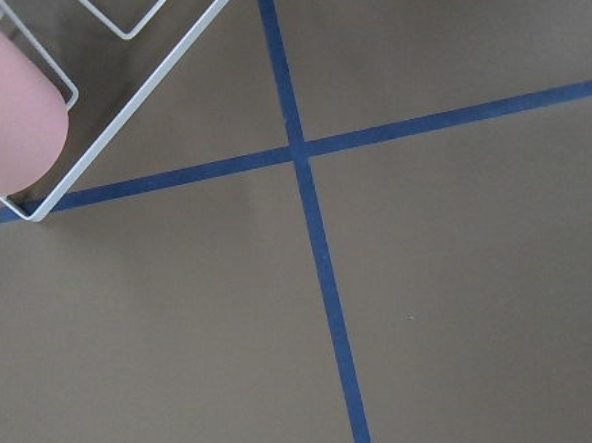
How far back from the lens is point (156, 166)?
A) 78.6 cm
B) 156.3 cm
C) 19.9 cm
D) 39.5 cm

D

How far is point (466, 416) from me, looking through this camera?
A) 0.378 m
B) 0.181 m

A

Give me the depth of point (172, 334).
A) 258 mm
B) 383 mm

B

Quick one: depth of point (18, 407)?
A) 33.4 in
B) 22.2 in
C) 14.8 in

C

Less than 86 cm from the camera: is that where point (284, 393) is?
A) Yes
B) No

A

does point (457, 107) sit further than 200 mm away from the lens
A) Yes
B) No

A

